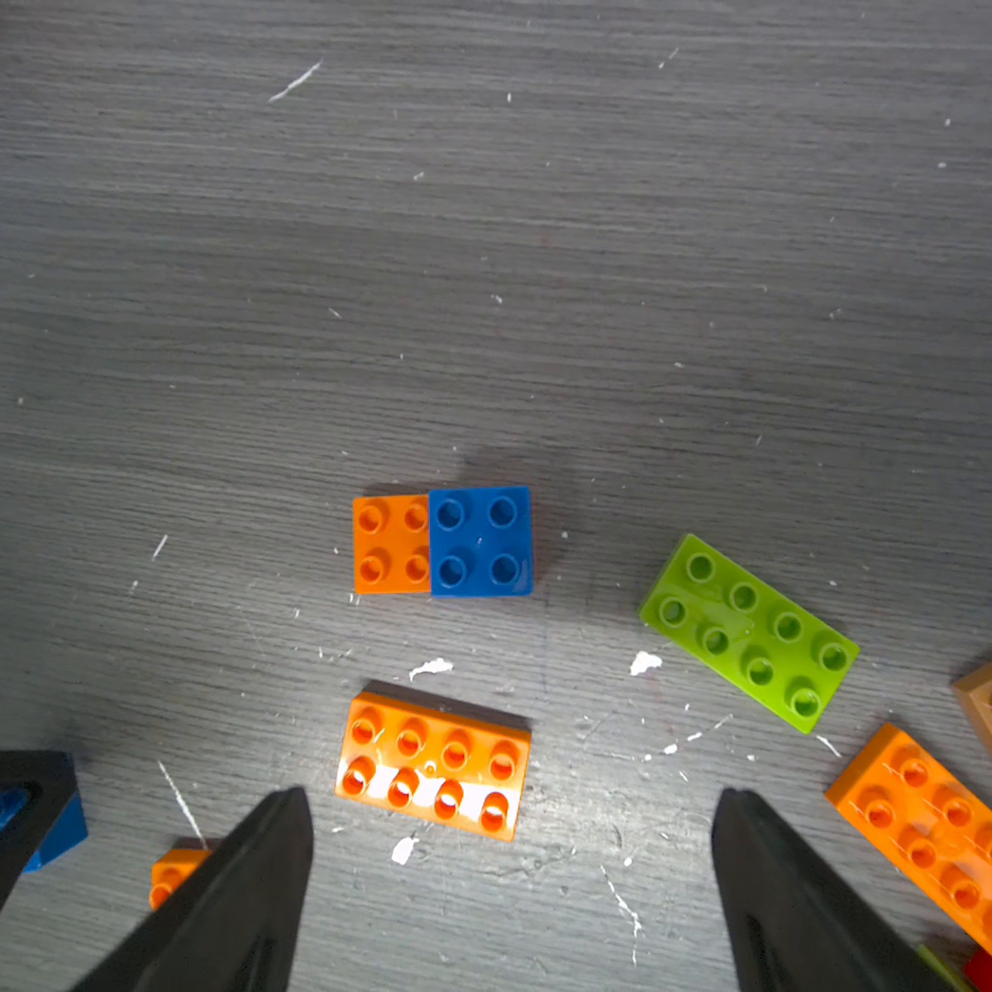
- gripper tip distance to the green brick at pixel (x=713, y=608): 10.4 centimeters
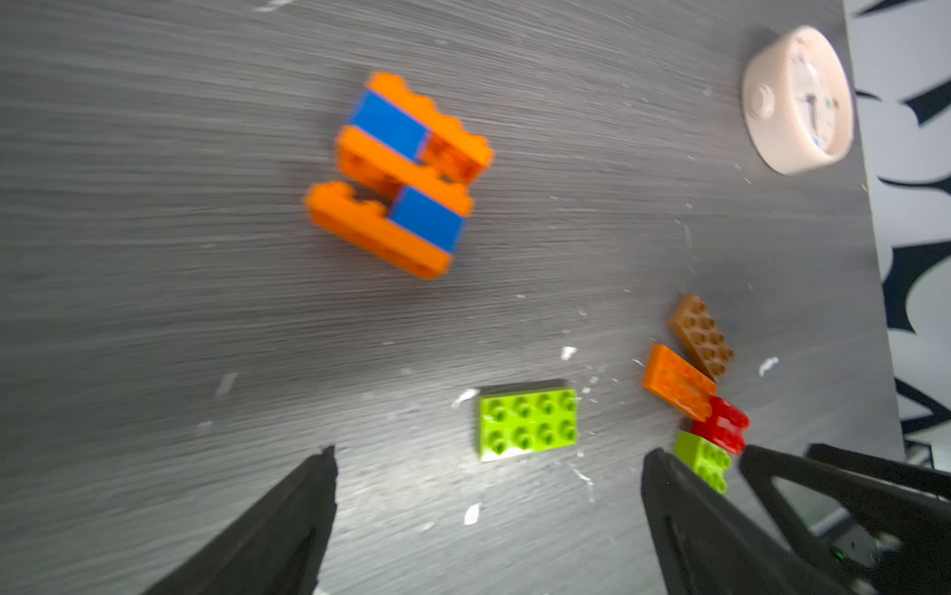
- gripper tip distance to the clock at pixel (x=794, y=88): 43.1 centimeters
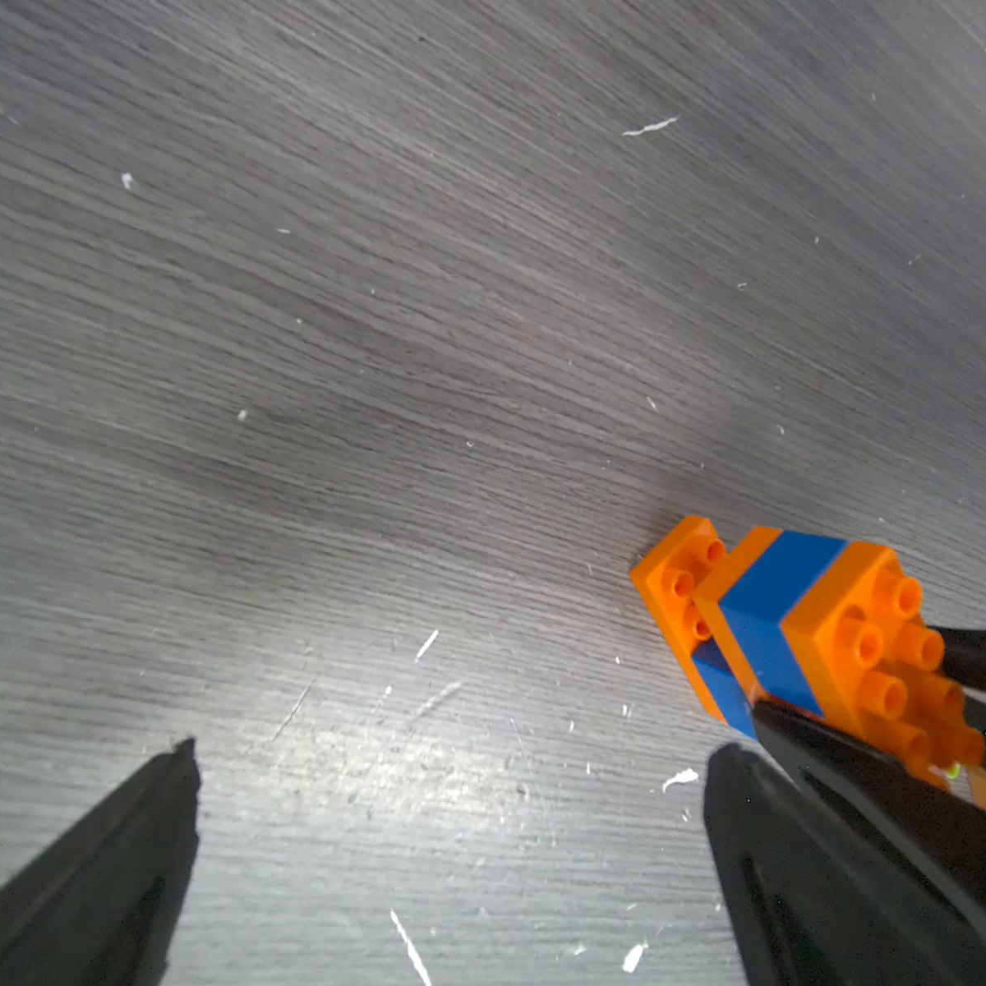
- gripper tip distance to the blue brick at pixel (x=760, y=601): 9.9 centimeters
